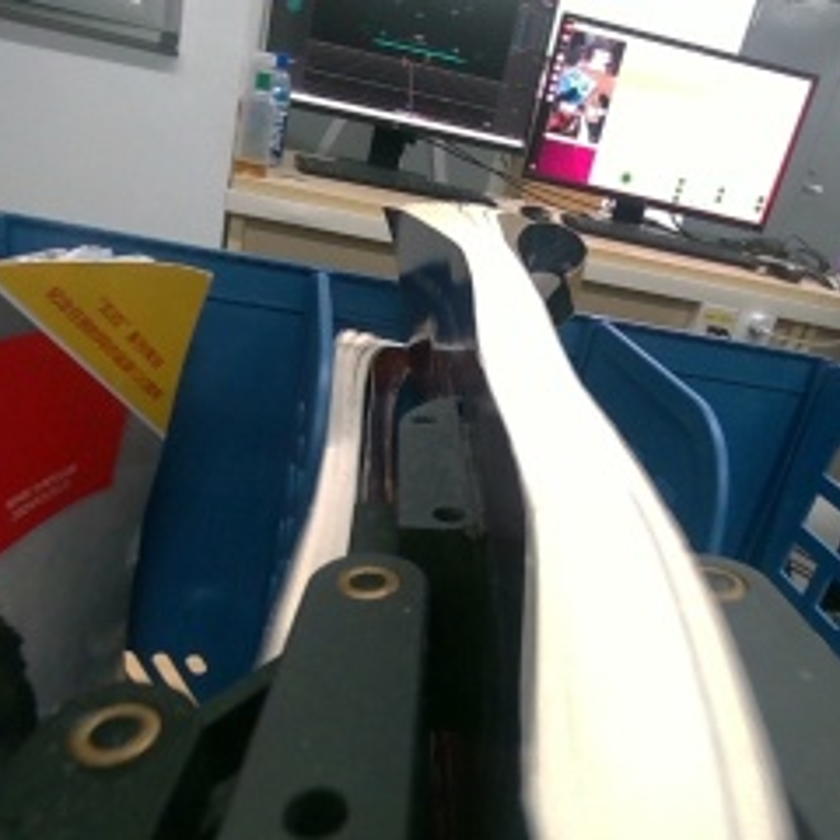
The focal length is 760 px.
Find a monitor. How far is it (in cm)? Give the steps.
Position in the image: (670, 113)
Edges: (544, 104), (784, 167)
Size in the image = √((784 − 544)² + (167 − 104)²) = 248 px
Physical size ≈ 60.3 cm
Depth = focal length × physical size ÷ size in the image = 760 × 60.3 ÷ 248 = 184.8 cm
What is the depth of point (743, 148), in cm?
177.2
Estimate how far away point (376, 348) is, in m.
0.200
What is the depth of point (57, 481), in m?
0.175
